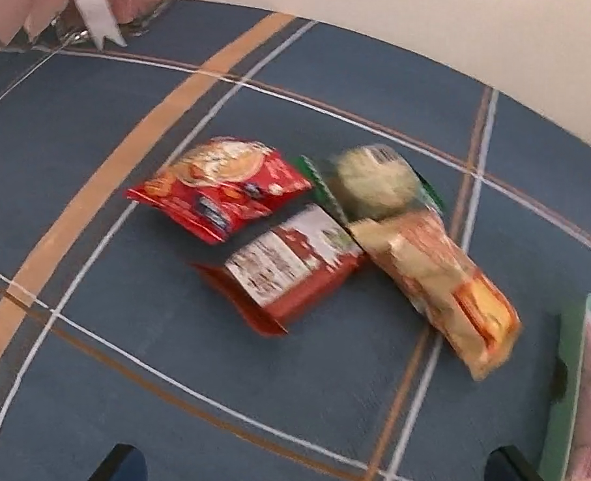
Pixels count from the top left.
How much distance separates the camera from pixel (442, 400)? 18.6cm
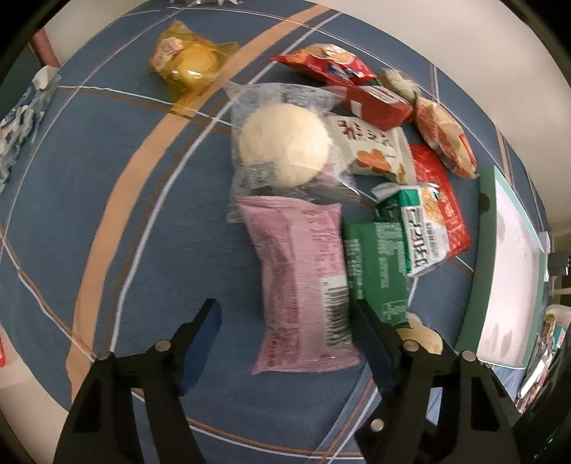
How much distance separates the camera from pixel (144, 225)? 12.5cm
